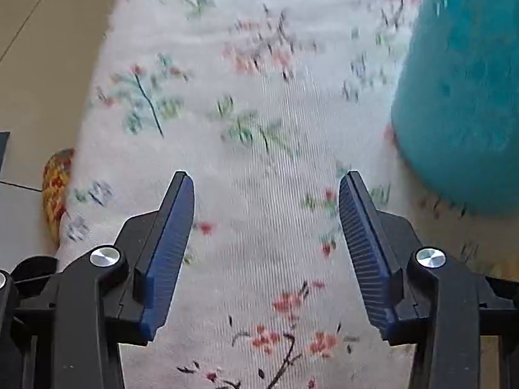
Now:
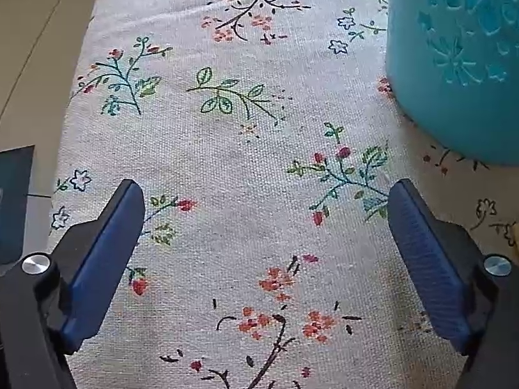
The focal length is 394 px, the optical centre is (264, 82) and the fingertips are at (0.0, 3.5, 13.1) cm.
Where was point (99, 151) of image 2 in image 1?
[119, 166]
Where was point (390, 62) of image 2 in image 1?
[397, 112]
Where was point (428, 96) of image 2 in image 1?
[432, 150]
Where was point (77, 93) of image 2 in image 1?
[95, 104]
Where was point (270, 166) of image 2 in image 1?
[285, 198]
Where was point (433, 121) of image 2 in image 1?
[431, 170]
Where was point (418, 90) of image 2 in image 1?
[424, 143]
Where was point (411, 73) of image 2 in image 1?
[419, 127]
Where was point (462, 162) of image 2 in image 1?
[452, 209]
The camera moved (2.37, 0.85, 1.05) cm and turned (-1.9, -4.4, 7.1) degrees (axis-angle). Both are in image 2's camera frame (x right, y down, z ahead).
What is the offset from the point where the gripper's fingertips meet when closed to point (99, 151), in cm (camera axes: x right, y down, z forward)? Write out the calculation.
Same point in image 1: (119, 166)
Lens distortion: large, but it mostly cancels out here
With the camera's turn undone = (119, 166) rotated by (1.9, 4.4, -7.1) degrees = (164, 166)
Disparity in x = 164 - 99 = 65 px
Pixels from centre = 164 - 264 = -100 px
Depth = (focal length * move right - pixels from centre * move ahead) / disparity = (394 * 2.37 - (-100) * 1.05) / 65 = (933.78 - (-105)) / 65 = 1038.78 / 65 = 16.0 cm
Right of the camera: about -7.2 cm
Down from the camera: about 3.0 cm
From the fingertips = (right, down, depth) - fingertips = (-7.2, 3.0, 16.0) - (0.0, 3.5, 13.1) = (-7.2, -0.5, 2.9) cm
Between the fingers? no
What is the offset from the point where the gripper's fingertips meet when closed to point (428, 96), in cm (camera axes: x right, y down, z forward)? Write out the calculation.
Same point in image 1: (432, 150)
Lens distortion: too large to triangulate
Estimated depth: about 13.6 cm
Right of the camera: about 6.0 cm
Down from the camera: about 0.5 cm
From the fingertips = (right, down, depth) - fingertips = (6.0, 0.5, 13.6) - (0.0, 3.5, 13.1) = (6.0, -3.0, 0.5) cm
Between the fingers? no
